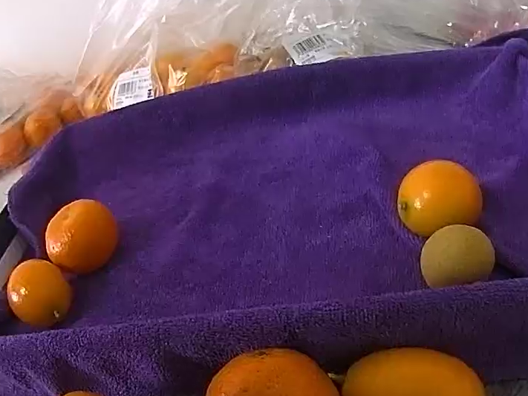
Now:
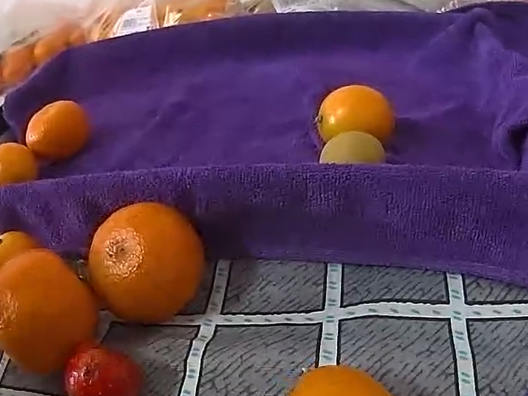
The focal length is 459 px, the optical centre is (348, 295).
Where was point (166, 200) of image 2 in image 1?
[272, 347]
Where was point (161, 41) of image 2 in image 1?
[173, 111]
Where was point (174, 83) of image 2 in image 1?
[199, 158]
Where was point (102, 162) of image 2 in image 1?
[144, 271]
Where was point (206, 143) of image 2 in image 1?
[266, 238]
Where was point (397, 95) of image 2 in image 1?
[458, 153]
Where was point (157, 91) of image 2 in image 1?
[183, 170]
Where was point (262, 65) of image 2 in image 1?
[295, 127]
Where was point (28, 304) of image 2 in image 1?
out of view
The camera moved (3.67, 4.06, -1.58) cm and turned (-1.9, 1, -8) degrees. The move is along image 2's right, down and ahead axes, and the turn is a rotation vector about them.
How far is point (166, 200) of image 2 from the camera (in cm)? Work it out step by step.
Same point in image 1: (272, 347)
Lens distortion: too large to triangulate
Estimated depth ≈ 15.0 cm
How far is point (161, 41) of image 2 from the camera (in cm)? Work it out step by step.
Same point in image 1: (173, 111)
Lens distortion: too large to triangulate
Estimated depth ≈ 28.3 cm
